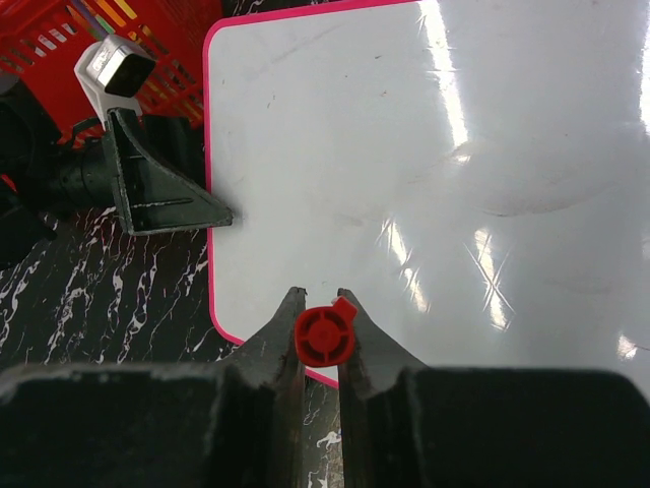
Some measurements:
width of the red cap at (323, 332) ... 0.5 in
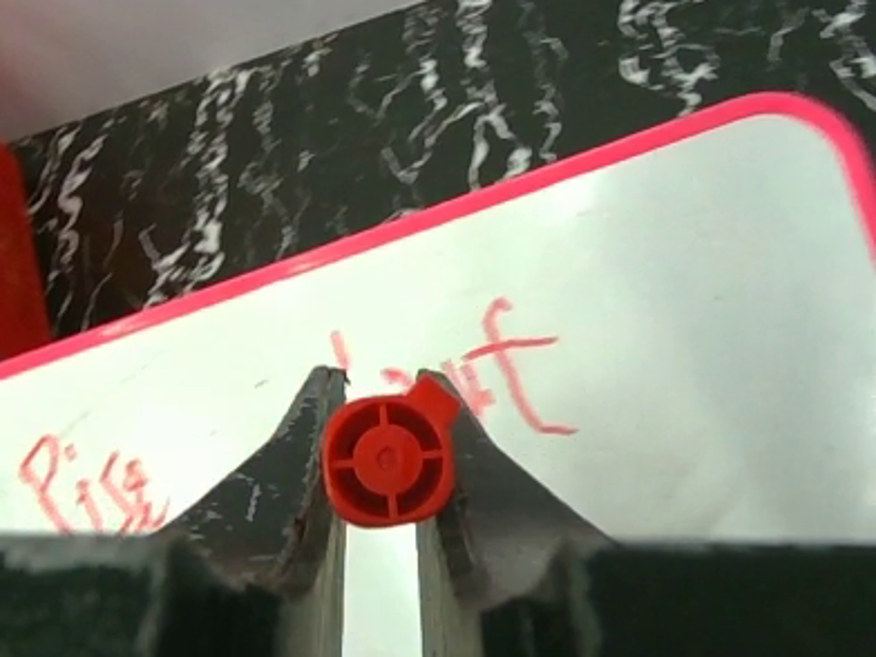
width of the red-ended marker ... 0.6 in
